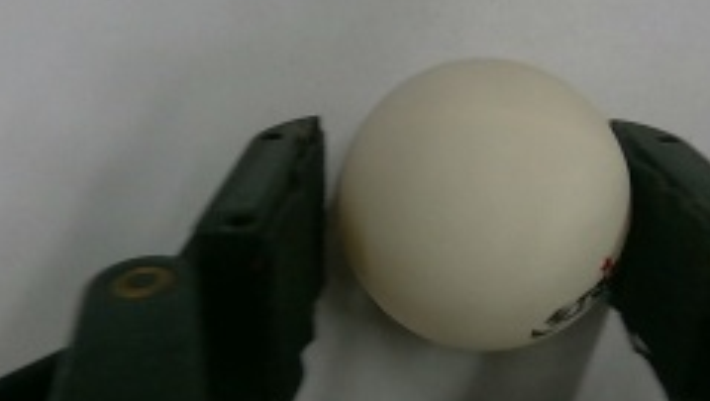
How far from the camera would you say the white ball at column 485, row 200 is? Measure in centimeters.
6.7 centimeters

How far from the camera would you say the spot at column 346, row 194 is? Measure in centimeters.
7.7 centimeters

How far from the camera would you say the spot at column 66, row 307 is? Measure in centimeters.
11.3 centimeters

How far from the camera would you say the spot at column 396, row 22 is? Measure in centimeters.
12.0 centimeters

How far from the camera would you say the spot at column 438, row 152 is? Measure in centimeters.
6.9 centimeters

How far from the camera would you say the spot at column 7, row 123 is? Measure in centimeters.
12.1 centimeters

